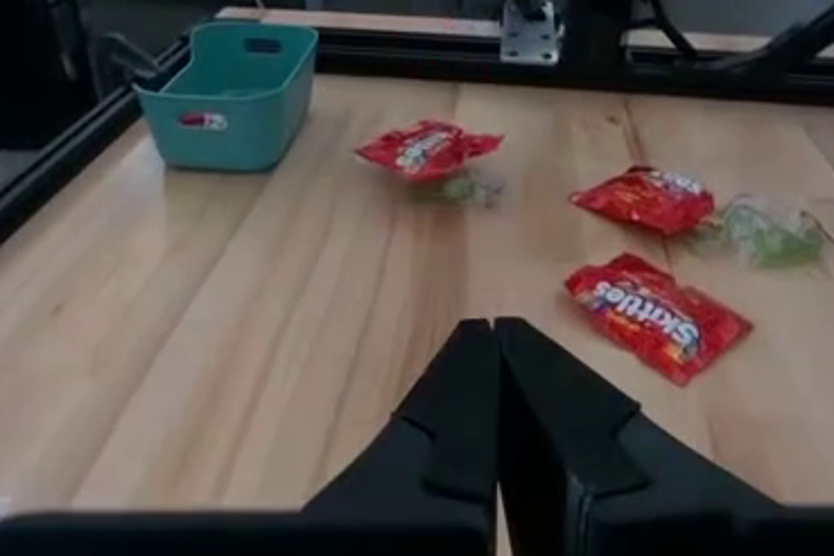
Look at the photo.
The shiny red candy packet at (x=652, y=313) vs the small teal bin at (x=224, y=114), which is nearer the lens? The shiny red candy packet.
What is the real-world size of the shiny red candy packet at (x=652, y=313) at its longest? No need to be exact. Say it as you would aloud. Eight centimetres.
